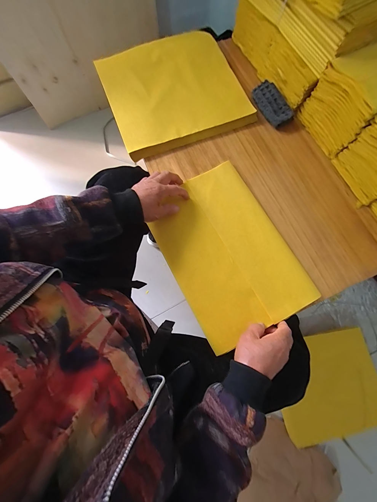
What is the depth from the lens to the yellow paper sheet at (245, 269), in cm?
40.9
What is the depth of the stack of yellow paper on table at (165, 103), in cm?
49.9
